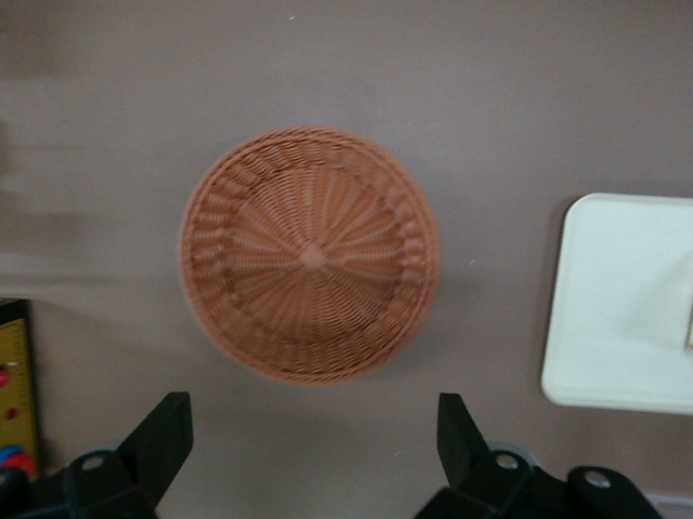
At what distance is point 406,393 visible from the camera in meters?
0.55

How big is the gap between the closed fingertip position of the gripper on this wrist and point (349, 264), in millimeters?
352

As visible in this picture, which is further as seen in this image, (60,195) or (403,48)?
(60,195)

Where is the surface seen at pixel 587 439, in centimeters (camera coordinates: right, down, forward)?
(31.2, 22.9, 54.7)

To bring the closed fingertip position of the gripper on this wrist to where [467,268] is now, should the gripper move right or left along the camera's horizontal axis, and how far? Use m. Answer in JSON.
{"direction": "right", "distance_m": 0.157}

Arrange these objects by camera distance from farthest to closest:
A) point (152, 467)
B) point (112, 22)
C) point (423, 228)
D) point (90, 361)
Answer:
point (90, 361) → point (112, 22) → point (423, 228) → point (152, 467)

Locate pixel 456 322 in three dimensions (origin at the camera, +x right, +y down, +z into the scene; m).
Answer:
(0.135, 0.073, 0.529)

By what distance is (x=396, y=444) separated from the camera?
56.1 centimetres

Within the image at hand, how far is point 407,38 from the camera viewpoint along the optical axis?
0.48 m

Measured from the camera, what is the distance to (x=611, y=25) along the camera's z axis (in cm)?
46.6

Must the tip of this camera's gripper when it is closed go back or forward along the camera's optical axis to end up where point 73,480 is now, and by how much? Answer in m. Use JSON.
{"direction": "back", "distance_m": 0.066}

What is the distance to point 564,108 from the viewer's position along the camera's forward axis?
48.3 cm

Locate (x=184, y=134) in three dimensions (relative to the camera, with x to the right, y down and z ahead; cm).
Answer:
(-20.0, -15.8, 50.7)

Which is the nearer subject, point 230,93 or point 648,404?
point 230,93

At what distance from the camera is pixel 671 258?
0.50 m

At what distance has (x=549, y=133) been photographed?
1.600 ft

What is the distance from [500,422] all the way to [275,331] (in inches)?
12.48

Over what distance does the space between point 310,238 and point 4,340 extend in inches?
15.63

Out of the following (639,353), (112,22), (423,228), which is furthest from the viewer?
(639,353)

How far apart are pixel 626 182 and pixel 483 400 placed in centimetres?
31.9

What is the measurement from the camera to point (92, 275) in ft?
1.78

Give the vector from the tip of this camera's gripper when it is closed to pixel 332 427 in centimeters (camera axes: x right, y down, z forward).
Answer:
(-1.0, 16.5, 39.7)

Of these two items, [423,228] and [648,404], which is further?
[648,404]

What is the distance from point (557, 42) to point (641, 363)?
1.321ft

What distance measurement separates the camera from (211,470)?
1.900 ft

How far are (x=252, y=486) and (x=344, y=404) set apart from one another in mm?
179

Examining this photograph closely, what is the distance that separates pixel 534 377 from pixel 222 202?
445 millimetres
